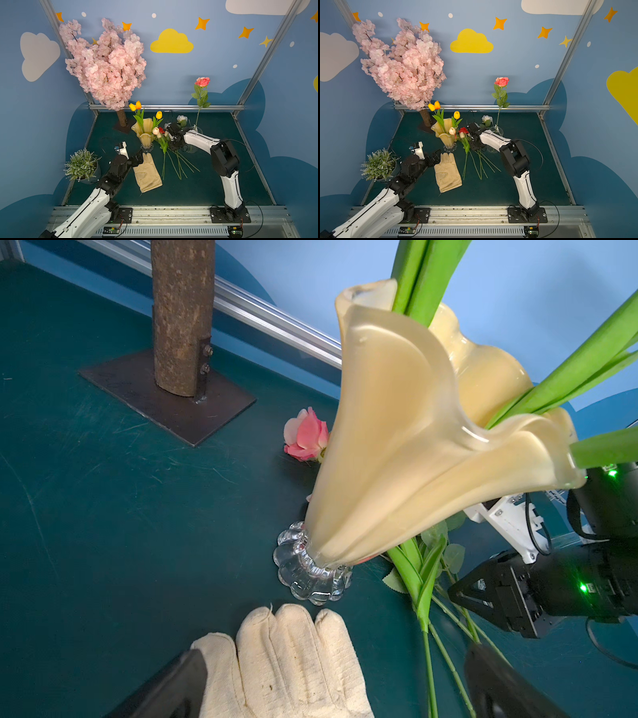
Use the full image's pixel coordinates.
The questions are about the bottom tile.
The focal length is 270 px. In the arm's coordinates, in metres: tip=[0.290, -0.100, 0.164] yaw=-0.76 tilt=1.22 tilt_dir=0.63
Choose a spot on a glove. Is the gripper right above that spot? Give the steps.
Glove: at (291, 669)
Going straight down, the gripper lands at: (249, 694)
Offset right in the picture ≈ 0.028 m
Offset up in the picture ≈ 0.016 m
Picture right, in the arm's axes = (cos(yaw), sin(yaw)) = (cos(-0.76), sin(-0.76)) = (0.725, -0.689)
Picture up, in the arm's axes = (-sin(yaw), cos(yaw)) = (0.689, 0.725)
Move = offset right × picture right + offset up × picture up = 0.028 × (0.725, -0.689) + 0.016 × (0.689, 0.725) = (0.031, -0.008) m
Goal = tip + move = (0.290, -0.100) + (0.031, -0.008) = (0.321, -0.108) m
Length of the move = √(0.031² + (-0.008)²) = 0.032 m
Lined up (within 0.02 m)? 0.032 ≥ 0.02, so no
